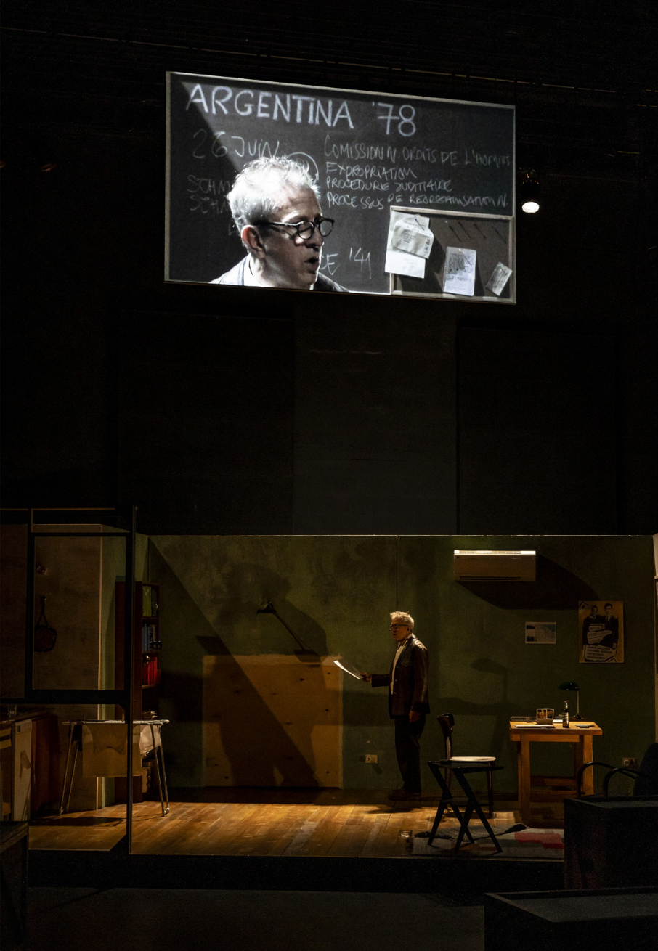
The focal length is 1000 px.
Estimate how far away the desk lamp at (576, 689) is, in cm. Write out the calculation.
Edge pixels: (561, 683), (582, 719)
True span ≈ 34.6 cm
Span in the image = √((582 - 561)² + (719 - 683)²) = 42 px
Distance = focal length × true span / span in the image = 1000 × 34.6 / 42 = 823.8 cm
